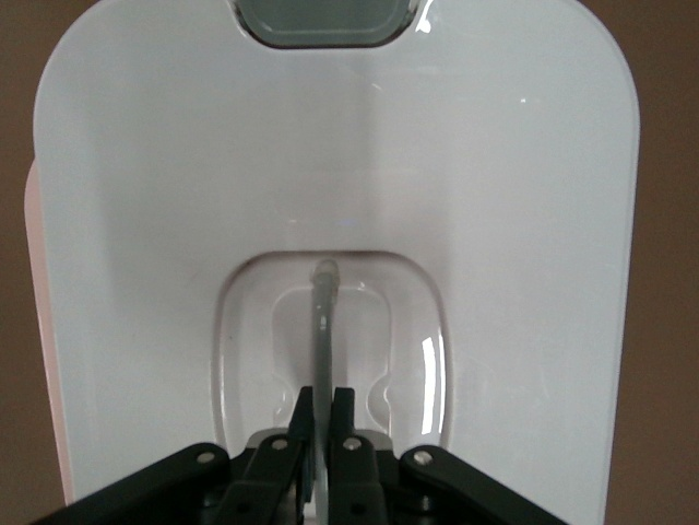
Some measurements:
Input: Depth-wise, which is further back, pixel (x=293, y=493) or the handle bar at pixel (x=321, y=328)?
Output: handle bar at pixel (x=321, y=328)
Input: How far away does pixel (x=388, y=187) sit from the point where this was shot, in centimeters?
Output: 15.2
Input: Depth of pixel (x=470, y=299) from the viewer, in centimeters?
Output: 16.0
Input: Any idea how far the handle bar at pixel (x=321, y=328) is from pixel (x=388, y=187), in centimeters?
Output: 5.6
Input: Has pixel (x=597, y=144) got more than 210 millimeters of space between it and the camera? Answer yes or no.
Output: no
